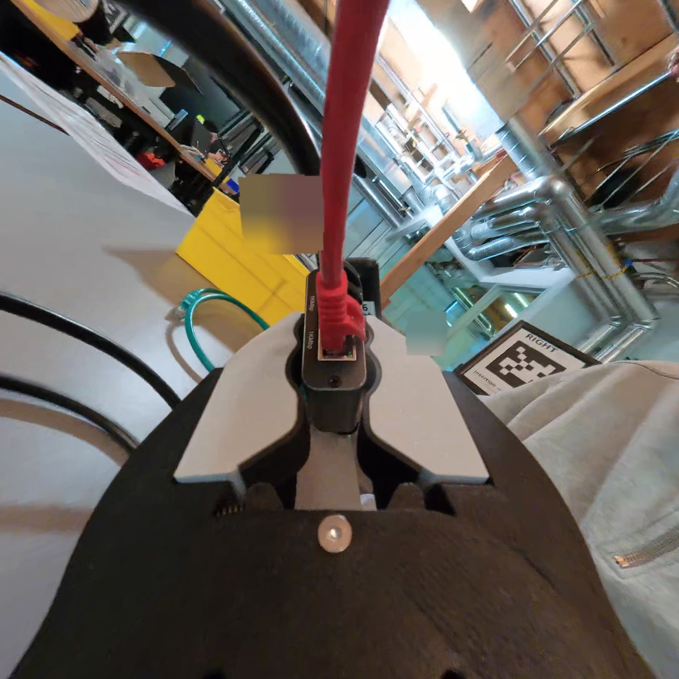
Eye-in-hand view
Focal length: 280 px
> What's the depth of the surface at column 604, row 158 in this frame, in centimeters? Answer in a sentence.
Looking through the camera, the surface at column 604, row 158 is about 271.8 cm away.
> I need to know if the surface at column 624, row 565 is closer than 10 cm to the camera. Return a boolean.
false
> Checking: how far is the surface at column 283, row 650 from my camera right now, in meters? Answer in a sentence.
The depth of the surface at column 283, row 650 is 0.038 m.
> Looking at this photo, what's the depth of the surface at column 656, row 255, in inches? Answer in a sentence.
The surface at column 656, row 255 is at a depth of 106.6 in.
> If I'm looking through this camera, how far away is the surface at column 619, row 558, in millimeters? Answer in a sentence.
From where the picture was taken, the surface at column 619, row 558 is about 225 mm away.
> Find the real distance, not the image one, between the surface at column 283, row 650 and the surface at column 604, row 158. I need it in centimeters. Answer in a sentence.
Taking depth into account, the surface at column 283, row 650 and the surface at column 604, row 158 are 409.5 cm apart.
